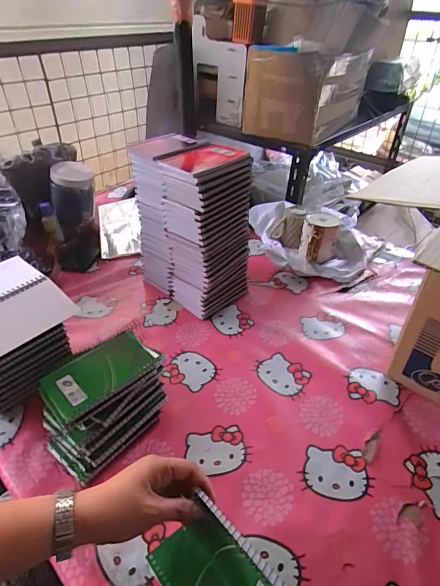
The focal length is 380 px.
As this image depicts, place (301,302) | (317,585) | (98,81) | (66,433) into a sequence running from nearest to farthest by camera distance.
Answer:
(317,585) < (66,433) < (301,302) < (98,81)

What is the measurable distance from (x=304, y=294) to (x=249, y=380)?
0.260 m

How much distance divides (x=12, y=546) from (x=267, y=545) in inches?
10.24

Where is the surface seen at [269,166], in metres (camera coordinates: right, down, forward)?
(0.210, -0.542, 1.606)

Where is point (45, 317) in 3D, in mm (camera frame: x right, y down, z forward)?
(-208, 29, 451)

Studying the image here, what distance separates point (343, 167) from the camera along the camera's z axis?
1768 millimetres

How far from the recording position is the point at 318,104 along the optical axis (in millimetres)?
978

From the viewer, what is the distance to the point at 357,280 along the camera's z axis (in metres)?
0.815

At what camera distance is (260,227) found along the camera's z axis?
973 mm

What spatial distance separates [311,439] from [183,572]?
231 mm

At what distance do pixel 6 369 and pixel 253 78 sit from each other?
37.61 inches

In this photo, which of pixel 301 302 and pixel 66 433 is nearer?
pixel 66 433

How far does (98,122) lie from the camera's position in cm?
109.3

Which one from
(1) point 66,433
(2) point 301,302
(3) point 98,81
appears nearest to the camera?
(1) point 66,433

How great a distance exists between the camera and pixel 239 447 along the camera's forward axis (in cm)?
51.4

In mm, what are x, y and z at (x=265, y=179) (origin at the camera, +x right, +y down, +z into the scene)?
(161, -403, 1341)

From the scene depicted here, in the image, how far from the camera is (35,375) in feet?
1.827

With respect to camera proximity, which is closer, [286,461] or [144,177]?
[286,461]

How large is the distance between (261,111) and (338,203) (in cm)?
41.8

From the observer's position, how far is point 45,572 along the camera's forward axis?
1.523 ft

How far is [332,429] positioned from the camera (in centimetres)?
53.8

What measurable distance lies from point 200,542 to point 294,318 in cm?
40.8

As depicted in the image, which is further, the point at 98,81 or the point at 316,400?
the point at 98,81
